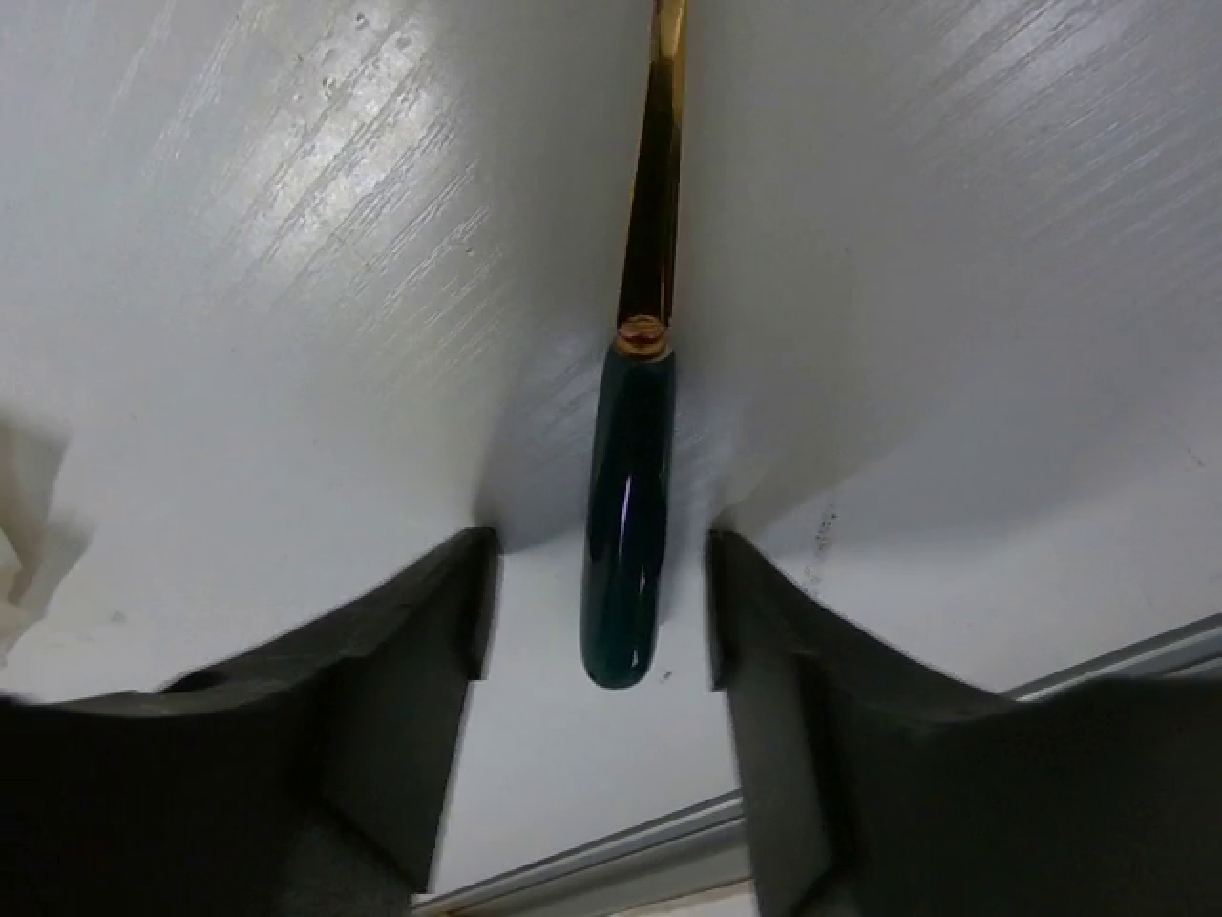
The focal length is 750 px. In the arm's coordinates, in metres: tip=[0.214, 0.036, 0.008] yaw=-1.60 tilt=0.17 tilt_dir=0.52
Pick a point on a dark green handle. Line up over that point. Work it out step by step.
Dark green handle: pixel (631, 469)
Where the gripper would land: (598, 549)
Offset right in the picture ~ 0.007 m
Offset up in the picture ~ 0.031 m
Picture right, in the arm's axes = (cos(yaw), sin(yaw)) = (cos(-1.60), sin(-1.60)) = (-0.029, -1.000)
Picture up, in the arm's axes = (-sin(yaw), cos(yaw)) = (1.000, -0.029)
Move = offset right * picture right + offset up * picture up = 0.007 * (-0.029, -1.000) + 0.031 * (1.000, -0.029) = (0.031, -0.008) m
New position = tip + move = (0.214, 0.036) + (0.031, -0.008) = (0.245, 0.028) m
Length of the move = sqrt(0.031**2 + (-0.008)**2) = 0.032 m
Lined up to begin with (within 0.02 m)? 0.032 >= 0.02, so no
